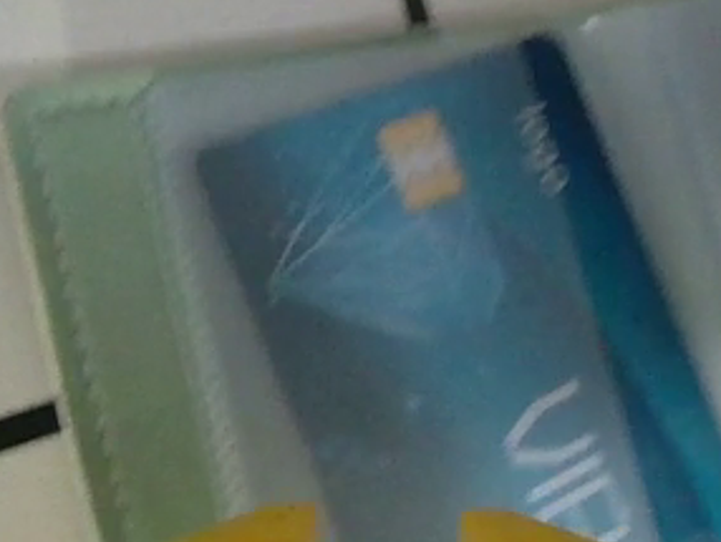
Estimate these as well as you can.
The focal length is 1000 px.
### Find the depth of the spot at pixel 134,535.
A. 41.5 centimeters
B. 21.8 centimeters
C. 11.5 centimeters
C.

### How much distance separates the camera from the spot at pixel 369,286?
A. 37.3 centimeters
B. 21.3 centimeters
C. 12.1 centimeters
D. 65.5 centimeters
C.

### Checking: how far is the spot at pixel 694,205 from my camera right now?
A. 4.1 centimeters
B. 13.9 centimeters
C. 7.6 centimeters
B.

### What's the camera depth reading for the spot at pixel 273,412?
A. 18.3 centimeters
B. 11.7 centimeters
B.

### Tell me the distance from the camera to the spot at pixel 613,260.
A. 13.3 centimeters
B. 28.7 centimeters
A.

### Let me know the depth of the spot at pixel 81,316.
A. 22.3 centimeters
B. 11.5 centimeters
B.

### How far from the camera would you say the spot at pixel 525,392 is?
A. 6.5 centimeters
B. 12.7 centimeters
B.

